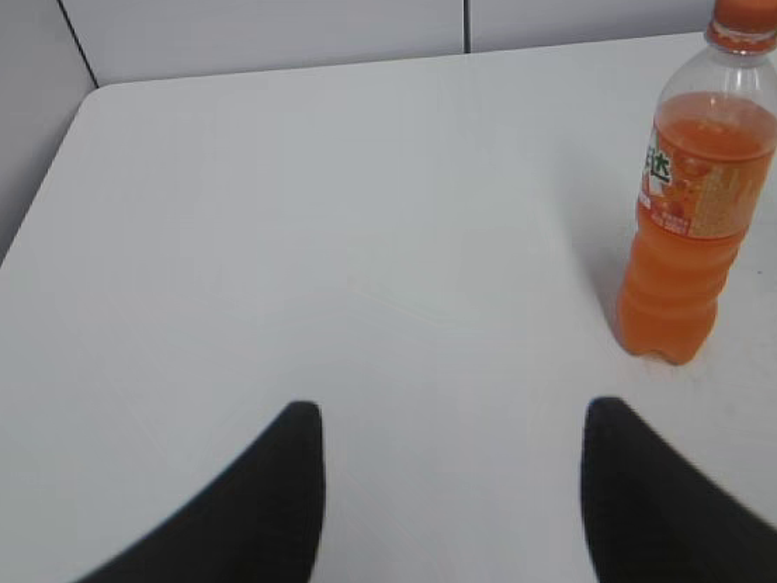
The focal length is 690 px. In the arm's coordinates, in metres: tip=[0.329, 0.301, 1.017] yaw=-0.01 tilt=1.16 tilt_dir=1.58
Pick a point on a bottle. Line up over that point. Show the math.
Bottle: at (697, 201)
Going straight down, the gripper lands: below the image
Gap right in the image ≈ 0.122 m
Gap up in the image ≈ 0.204 m
Image right, in the arm's axes = (cos(yaw), sin(yaw)) = (cos(-0.01), sin(-0.01)) = (1.000, -0.010)
Image up, in the arm's axes = (-sin(yaw), cos(yaw)) = (0.010, 1.000)
Move = gap right * image right + gap up * image up = 0.122 * (1.000, -0.010) + 0.204 * (0.010, 1.000) = (0.124, 0.203) m
Target = tip + move = (0.329, 0.301) + (0.124, 0.203) = (0.453, 0.504) m
Length of the move = sqrt(0.124^2 + 0.203^2) = 0.238 m
Lined up already (within 0.02 m)? 0.238 >= 0.02, so no
